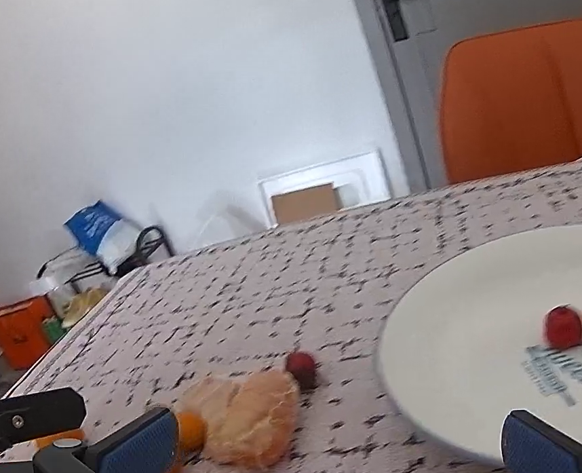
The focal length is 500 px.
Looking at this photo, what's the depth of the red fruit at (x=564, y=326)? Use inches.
9.5 inches
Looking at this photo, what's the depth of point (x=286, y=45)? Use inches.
66.8 inches
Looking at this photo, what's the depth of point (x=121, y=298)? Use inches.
23.6 inches
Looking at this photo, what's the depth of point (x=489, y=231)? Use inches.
16.4 inches
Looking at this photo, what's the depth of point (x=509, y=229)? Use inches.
16.0 inches
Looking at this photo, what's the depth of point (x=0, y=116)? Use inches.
79.9 inches
